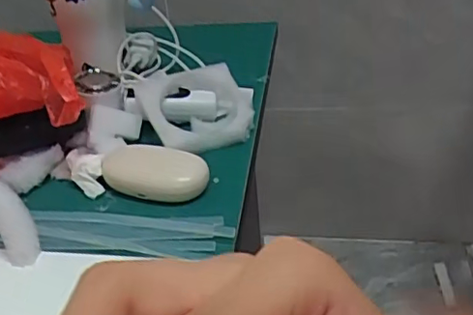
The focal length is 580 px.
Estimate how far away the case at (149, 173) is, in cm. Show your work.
Edges: (101, 164), (208, 182)
Real span ≈ 9.8 cm
Apparent span = sqrt((208 - 101)^2 + (182 - 164)^2) = 109 px
Distance = focal length * real span / apparent span = 580 * 9.8 / 109 = 52.1 cm
